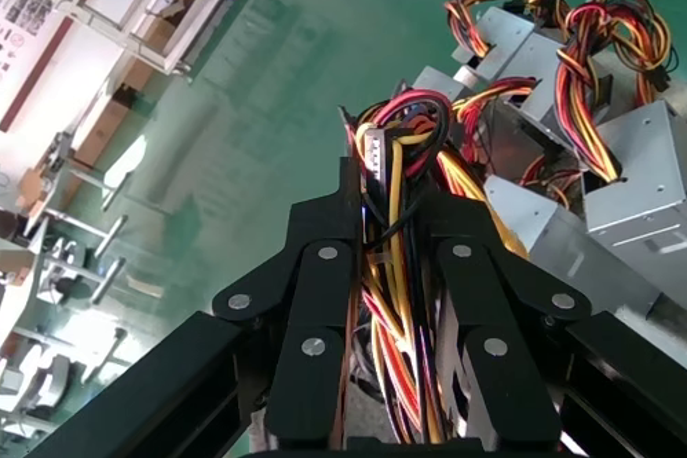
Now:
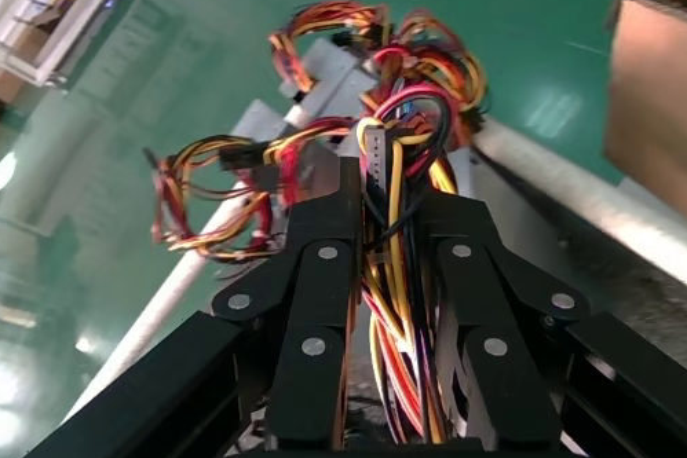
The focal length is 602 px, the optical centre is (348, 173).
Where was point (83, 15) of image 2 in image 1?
[207, 7]
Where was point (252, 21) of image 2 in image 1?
[368, 8]
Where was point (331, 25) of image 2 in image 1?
out of view
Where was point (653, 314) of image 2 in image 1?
out of view
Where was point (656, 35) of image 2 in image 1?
out of view
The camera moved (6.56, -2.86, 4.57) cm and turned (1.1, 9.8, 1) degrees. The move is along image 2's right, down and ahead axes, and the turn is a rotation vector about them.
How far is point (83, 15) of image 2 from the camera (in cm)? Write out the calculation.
Match in image 1: (207, 7)
Lens distortion: small
Without the rotation = (207, 7) rotated by (-1.1, -9.8, -1) degrees = (91, 14)
Disparity in x = 91 − 83 = 8 px, too small to triangulate
Depth by eye ≈ 596.7 cm
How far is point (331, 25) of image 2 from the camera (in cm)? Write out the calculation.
Match in image 1: out of view, so can't triangulate
Depth by eye ≈ 61.8 cm
